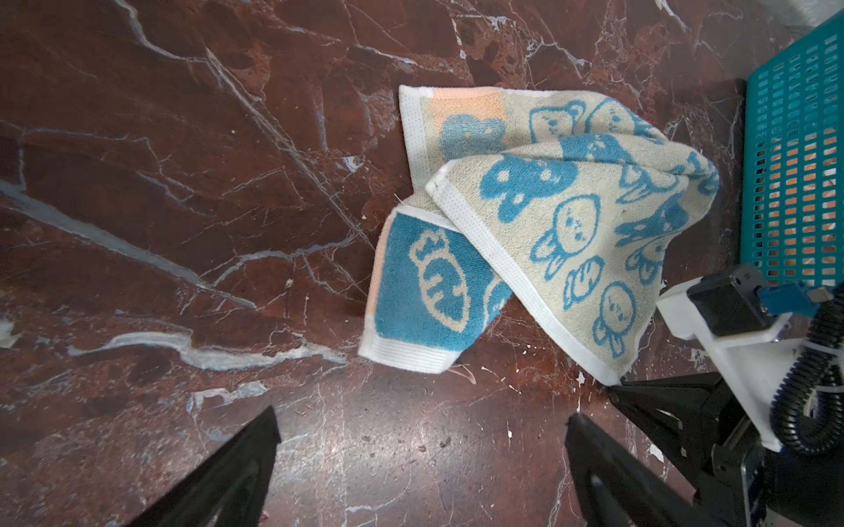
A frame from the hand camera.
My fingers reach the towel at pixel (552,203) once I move 9.2 cm right, 3.1 cm up and 13.4 cm forward.
